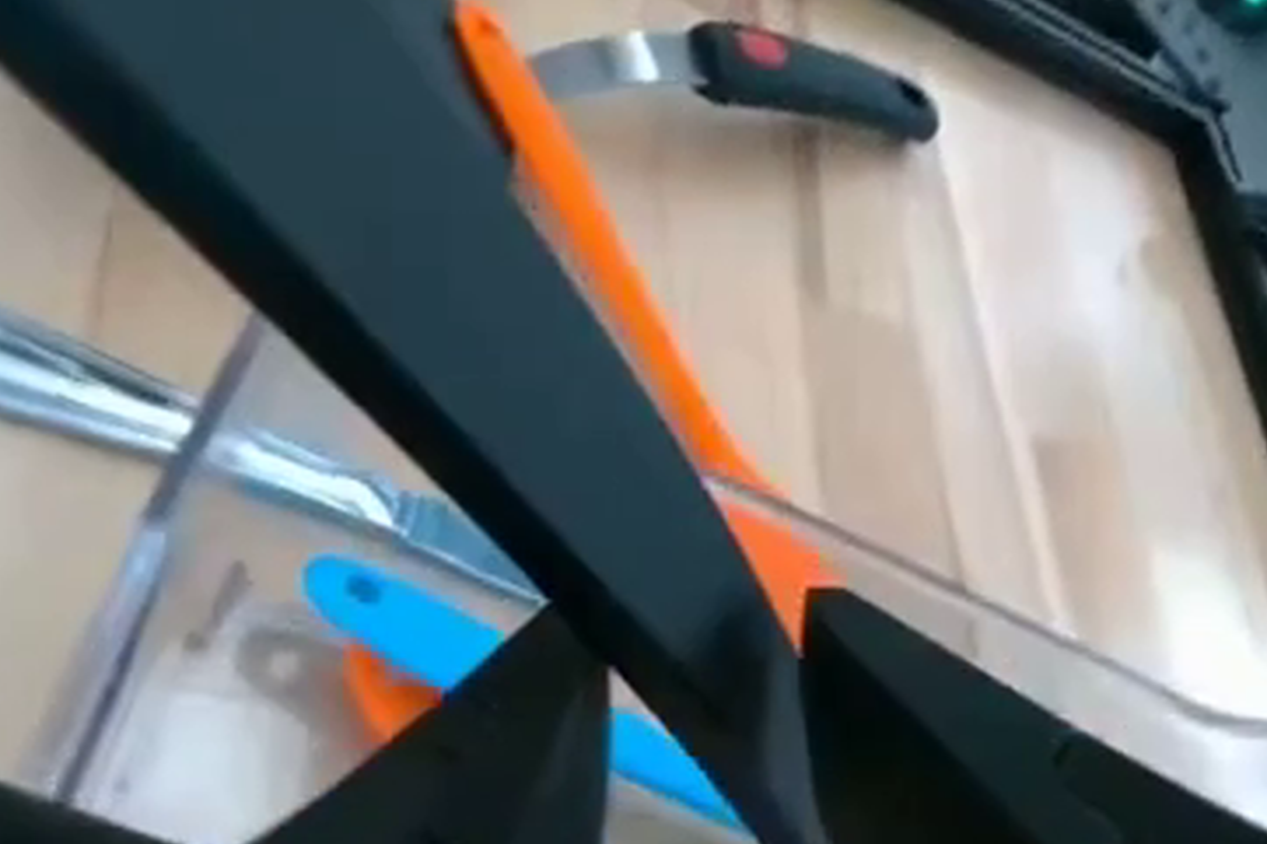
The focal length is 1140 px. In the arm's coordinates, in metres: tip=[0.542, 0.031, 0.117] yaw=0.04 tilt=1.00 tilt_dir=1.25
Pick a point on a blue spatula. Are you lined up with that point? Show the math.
Blue spatula: pixel (442, 632)
Going straight down, the gripper lands at: (721, 634)
Gap right in the image: about 0.012 m, after correcting for the viewing angle (in raw pixels, the point is left of the landing spot)
Gap up in the image: about 0.041 m
Image right, in the arm's axes = (cos(yaw), sin(yaw)) = (cos(0.04), sin(0.04)) = (0.999, 0.040)
Image up, in the arm's axes = (-sin(yaw), cos(yaw)) = (-0.040, 0.999)
Move = gap right * image right + gap up * image up = 0.012 * (0.999, 0.040) + 0.041 * (-0.040, 0.999) = (0.010, 0.041) m
Goal = tip + move = (0.542, 0.031) + (0.010, 0.041) = (0.552, 0.072) m
Distance to move = sqrt(0.010^2 + 0.041^2) = 0.042 m
Lined up (within 0.02 m)? 0.042 >= 0.02, so no
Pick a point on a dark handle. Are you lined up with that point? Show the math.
Dark handle: pixel (372, 274)
Going straight down, the gripper lands at: (721, 634)
Gap right in the image: about -0.046 m
Gap up in the image: about 0.001 m
Image right, in the arm's axes = (cos(yaw), sin(yaw)) = (cos(0.04), sin(0.04)) = (0.999, 0.040)
Image up, in the arm's axes = (-sin(yaw), cos(yaw)) = (-0.040, 0.999)
Move = gap right * image right + gap up * image up = -0.046 * (0.999, 0.040) + 0.001 * (-0.040, 0.999) = (-0.046, -0.001) m
Goal = tip + move = (0.542, 0.031) + (-0.046, -0.001) = (0.496, 0.030) m
Distance to move = sqrt((-0.046)^2 + (-0.001)^2) = 0.046 m
Lined up (within 0.02 m)? 0.046 >= 0.02, so no
